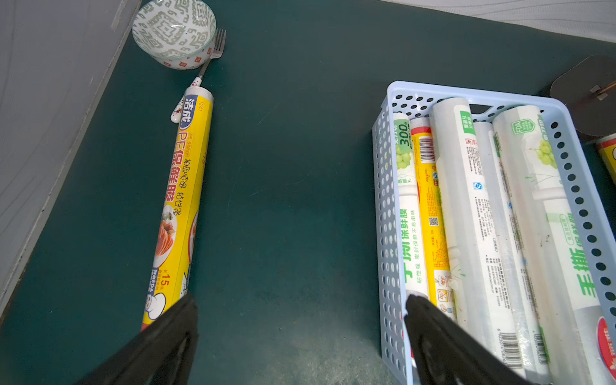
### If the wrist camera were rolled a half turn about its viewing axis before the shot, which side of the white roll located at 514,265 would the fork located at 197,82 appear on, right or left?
right

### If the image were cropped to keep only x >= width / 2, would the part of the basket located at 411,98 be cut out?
no

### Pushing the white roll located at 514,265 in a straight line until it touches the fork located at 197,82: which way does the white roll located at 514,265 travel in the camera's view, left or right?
left

